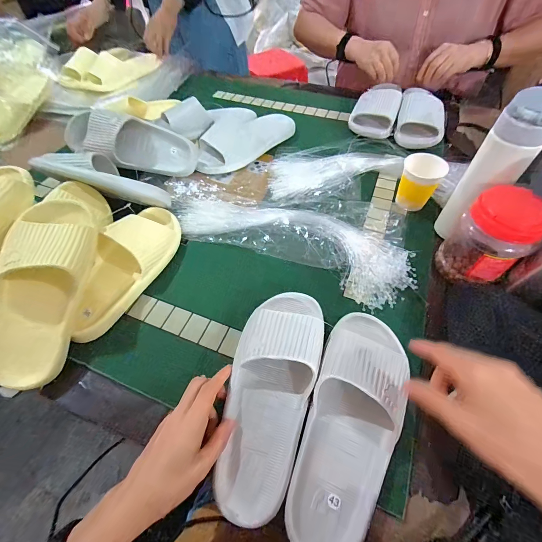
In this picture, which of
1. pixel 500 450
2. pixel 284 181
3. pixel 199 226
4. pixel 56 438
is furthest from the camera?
pixel 56 438

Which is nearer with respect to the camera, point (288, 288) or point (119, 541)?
point (119, 541)

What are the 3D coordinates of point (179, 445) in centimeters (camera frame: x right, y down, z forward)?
(-8.9, 16.9, 28.0)

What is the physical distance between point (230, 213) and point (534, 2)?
2.760ft

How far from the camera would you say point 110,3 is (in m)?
0.877

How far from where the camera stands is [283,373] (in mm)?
370

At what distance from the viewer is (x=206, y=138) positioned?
25.05 inches

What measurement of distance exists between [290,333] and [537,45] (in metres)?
0.950

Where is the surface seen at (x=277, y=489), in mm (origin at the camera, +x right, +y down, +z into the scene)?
(6, 227, 302)

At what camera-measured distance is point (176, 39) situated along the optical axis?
85.8cm

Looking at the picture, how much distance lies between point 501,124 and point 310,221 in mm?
283

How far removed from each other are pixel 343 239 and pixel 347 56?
584 millimetres

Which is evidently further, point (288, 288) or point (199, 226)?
point (199, 226)

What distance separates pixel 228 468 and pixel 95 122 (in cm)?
64.2

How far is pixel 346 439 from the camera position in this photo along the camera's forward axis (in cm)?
33.0

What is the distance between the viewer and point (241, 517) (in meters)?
0.289

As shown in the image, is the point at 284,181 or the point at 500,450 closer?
the point at 500,450

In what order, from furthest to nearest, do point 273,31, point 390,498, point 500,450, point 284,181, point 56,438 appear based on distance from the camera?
point 273,31 → point 56,438 → point 284,181 → point 390,498 → point 500,450

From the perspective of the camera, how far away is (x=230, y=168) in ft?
2.069

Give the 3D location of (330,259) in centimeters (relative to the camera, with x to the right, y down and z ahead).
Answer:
(9.9, -1.9, 48.6)

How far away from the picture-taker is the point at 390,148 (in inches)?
25.76

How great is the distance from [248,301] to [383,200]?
34.0 cm

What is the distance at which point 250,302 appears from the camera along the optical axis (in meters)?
0.458
